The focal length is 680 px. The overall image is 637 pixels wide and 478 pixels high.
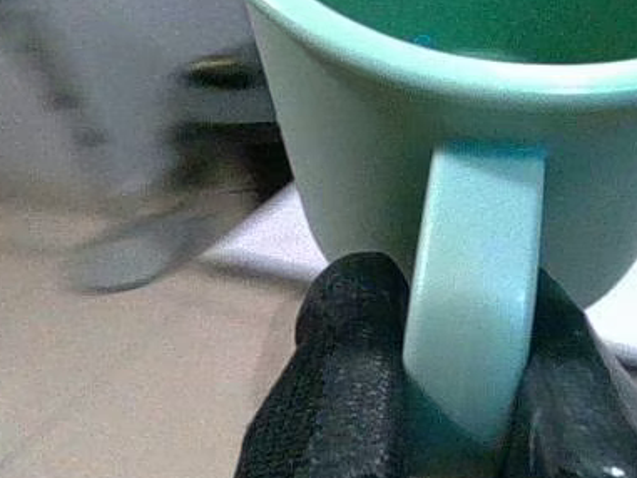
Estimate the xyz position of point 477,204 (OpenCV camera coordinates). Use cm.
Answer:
(1.6, -0.3, 6.6)

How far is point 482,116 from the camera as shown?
0.207 ft

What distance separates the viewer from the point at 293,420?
0.205 feet

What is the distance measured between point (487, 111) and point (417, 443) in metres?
0.034

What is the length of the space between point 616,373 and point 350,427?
0.086 feet

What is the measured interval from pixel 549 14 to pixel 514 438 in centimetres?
9.8

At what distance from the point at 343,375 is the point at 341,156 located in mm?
30

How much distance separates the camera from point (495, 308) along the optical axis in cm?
6.3

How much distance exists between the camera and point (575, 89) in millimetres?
59

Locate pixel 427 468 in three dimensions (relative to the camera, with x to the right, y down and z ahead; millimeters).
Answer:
(12, 25, 72)

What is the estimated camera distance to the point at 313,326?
7.7 cm

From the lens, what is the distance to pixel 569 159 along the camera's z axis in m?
0.069

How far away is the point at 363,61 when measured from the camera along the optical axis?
64mm

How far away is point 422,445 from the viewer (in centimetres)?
7.0

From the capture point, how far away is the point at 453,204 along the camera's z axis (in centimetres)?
6.6

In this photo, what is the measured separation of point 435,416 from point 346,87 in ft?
0.113

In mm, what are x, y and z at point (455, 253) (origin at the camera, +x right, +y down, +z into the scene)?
(13, 1, 64)
